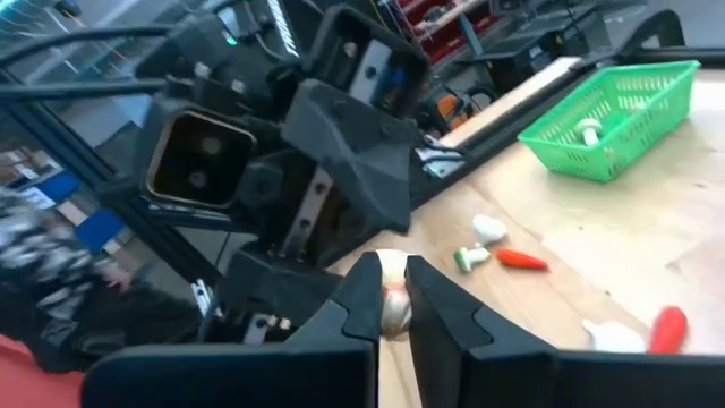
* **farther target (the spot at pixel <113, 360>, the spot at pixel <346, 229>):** The spot at pixel <346, 229>
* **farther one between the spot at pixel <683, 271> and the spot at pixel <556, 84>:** The spot at pixel <556, 84>
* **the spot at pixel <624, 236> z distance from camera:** 13 inches
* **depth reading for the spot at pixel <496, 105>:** 28 inches
